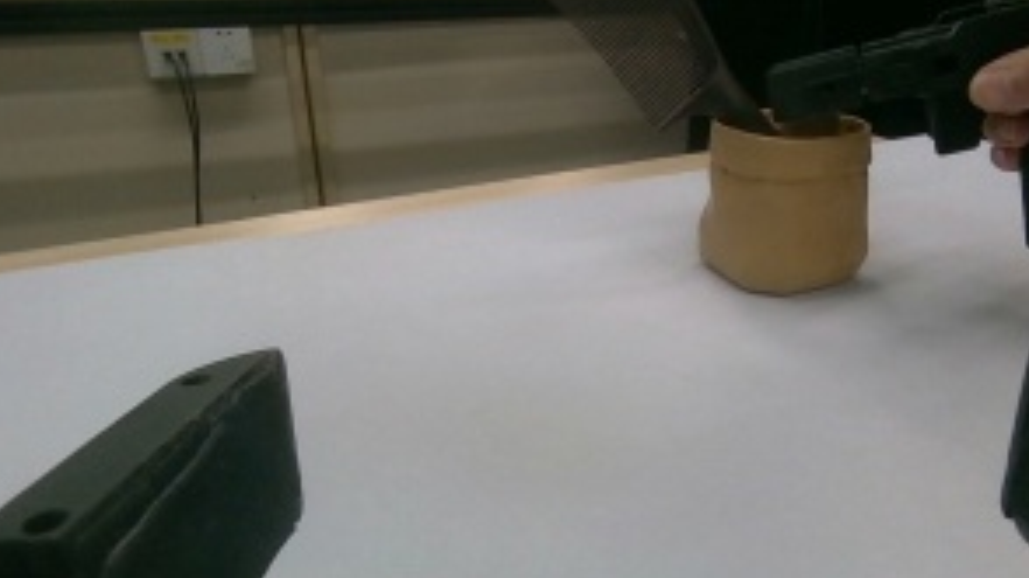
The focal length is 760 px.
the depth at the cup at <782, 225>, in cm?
35.7 centimetres or so.
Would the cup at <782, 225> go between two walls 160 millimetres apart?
yep
